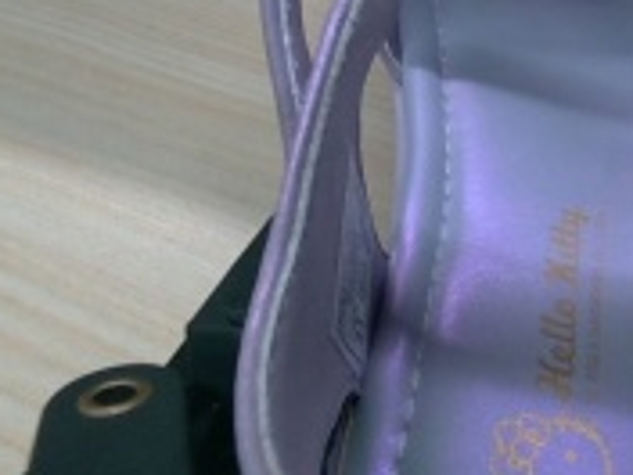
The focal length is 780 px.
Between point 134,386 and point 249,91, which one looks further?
point 249,91

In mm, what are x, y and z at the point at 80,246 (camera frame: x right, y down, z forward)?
(-47, 2, 176)

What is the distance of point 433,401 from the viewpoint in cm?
8.3

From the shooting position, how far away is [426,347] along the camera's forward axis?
8.7 centimetres

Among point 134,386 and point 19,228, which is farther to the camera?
point 19,228

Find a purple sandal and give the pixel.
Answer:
(580, 185)

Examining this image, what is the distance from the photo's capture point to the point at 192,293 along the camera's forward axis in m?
0.166

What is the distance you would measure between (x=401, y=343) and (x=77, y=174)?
11.7cm

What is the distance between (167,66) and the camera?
0.200 meters

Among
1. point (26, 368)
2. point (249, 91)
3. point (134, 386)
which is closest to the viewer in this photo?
point (134, 386)

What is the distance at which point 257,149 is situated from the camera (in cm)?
18.2

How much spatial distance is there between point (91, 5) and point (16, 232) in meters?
0.068

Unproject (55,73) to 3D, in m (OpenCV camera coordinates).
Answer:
(-0.060, -0.040, 0.204)

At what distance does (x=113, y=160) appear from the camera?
0.612 ft

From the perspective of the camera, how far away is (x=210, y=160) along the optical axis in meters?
0.183

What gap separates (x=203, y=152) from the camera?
0.184m
